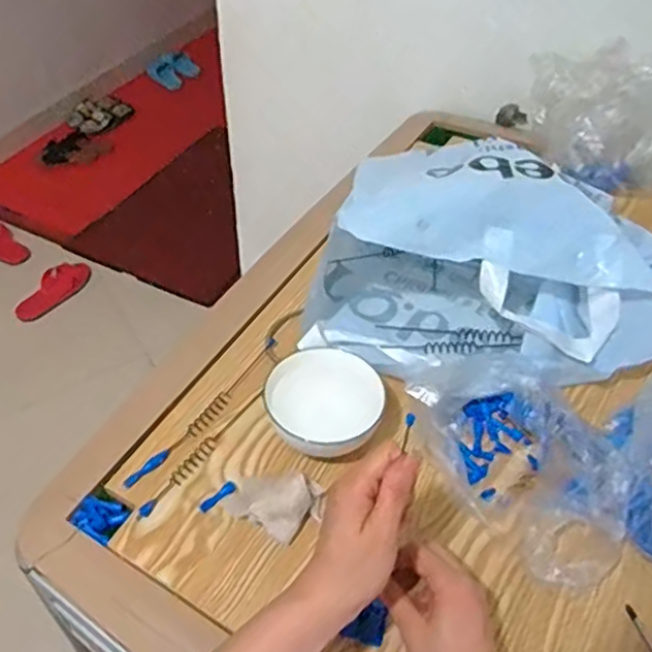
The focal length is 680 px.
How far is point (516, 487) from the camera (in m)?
0.570
